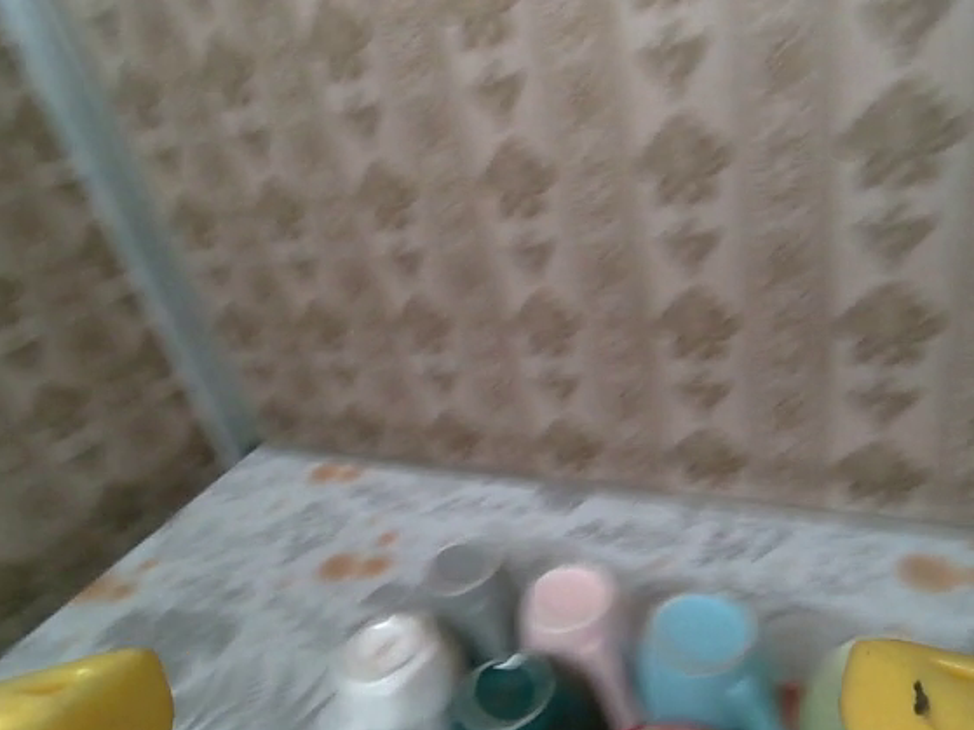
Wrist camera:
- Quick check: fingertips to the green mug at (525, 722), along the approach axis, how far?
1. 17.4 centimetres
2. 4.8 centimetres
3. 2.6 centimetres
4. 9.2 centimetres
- 1
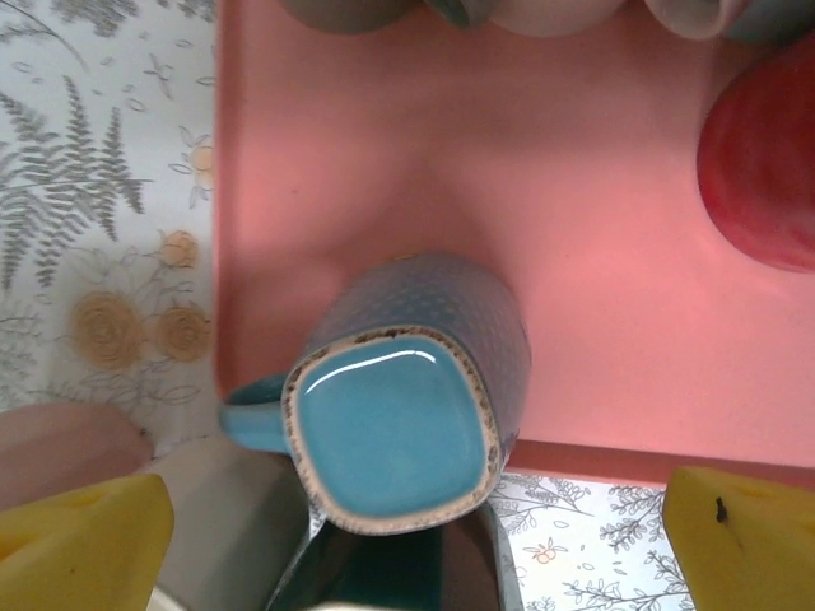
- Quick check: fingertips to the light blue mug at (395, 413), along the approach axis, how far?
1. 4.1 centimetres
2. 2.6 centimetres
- 2
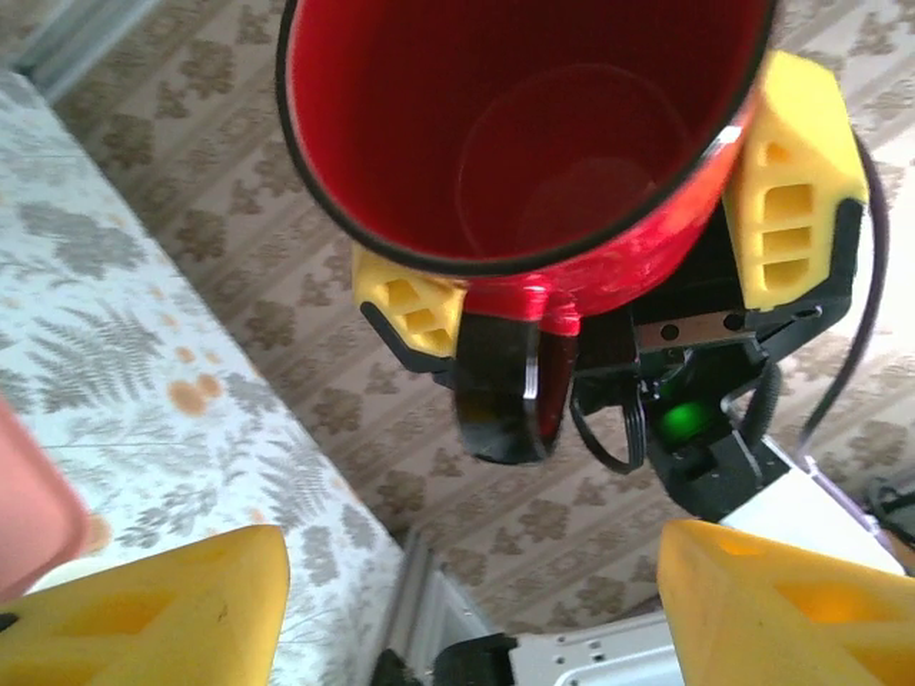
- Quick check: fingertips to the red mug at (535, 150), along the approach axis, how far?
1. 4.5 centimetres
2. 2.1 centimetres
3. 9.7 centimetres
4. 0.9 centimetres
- 3
